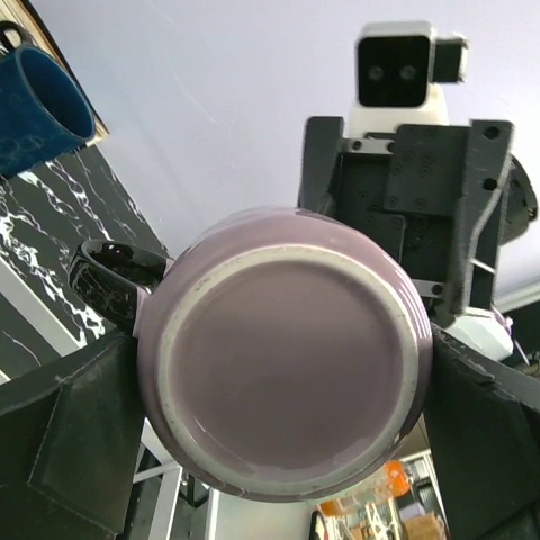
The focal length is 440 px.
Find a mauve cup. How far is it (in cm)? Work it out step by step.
Pixel: (285, 332)
Opposite edges: (209, 229), (356, 482)
Size in the image = √((356 - 209)² + (482 - 229)²) = 293 px
Real size ≈ 8.2 cm
Distance from the camera = focal length × real size / size in the image = 440 × 8.2 / 293 = 12.3 cm
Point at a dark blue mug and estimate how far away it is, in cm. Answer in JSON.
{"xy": [19, 113], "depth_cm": 36.0}
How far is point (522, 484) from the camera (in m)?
0.08
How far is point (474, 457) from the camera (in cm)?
9.8
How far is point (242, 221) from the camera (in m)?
0.12
